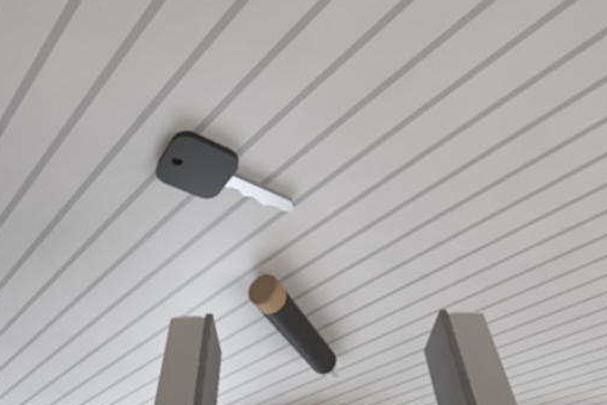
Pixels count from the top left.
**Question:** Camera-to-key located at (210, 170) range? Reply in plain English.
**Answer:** It's roughly 16.3 cm from the lens.

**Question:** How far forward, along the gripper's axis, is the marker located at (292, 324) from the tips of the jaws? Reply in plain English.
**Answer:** 5.2 cm forward.

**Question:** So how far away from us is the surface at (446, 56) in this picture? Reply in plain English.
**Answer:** Its depth is about 13.6 cm.

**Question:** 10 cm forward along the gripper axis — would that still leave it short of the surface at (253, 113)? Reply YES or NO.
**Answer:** NO

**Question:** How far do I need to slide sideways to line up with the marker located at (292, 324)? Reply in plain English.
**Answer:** 0.6 cm to the left, more or less.

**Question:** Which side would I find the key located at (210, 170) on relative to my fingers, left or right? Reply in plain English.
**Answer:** left

